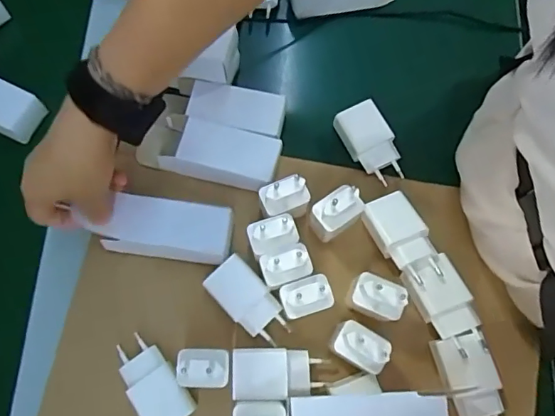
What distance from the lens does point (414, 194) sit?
1.501 ft

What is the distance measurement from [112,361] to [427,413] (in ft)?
0.832

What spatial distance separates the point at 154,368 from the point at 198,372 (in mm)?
59

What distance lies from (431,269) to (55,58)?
1.704 feet

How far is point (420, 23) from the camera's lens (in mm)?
505

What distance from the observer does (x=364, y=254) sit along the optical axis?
43.2cm

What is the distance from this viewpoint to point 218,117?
1.430 feet

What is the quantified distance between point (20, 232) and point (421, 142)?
1.365 ft

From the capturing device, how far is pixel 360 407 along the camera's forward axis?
0.336 m

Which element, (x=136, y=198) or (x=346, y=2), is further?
(x=346, y=2)

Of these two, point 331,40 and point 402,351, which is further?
point 331,40

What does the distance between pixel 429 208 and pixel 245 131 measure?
0.185m

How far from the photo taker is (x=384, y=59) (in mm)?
534

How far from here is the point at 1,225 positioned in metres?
0.448

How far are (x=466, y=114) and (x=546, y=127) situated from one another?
25.5cm

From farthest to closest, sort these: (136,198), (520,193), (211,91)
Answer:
(211,91)
(136,198)
(520,193)

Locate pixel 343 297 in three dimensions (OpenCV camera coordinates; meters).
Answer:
(0.057, 0.078, 0.422)

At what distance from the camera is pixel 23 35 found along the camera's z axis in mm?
559

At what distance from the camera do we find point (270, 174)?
0.422 meters

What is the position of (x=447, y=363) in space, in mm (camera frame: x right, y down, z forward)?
(132, 121, 385)

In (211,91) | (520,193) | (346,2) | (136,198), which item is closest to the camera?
(520,193)

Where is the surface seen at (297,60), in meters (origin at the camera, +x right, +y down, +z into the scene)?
(0.022, -0.164, 0.524)
